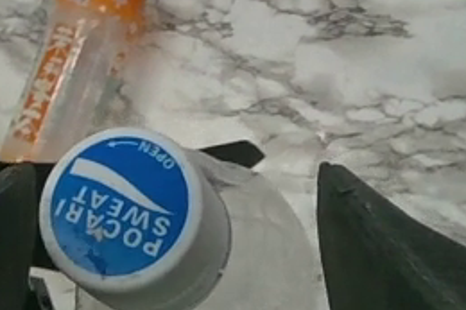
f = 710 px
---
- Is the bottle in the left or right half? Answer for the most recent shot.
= left
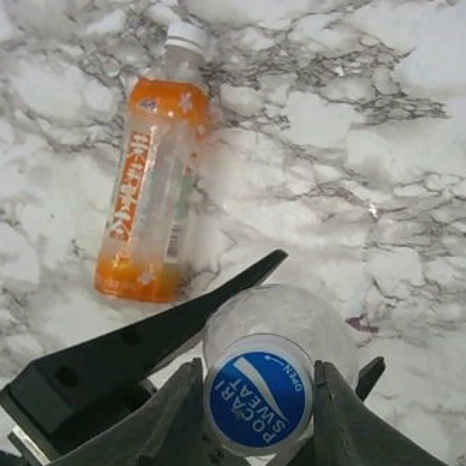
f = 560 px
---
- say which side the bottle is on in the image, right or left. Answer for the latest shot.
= left
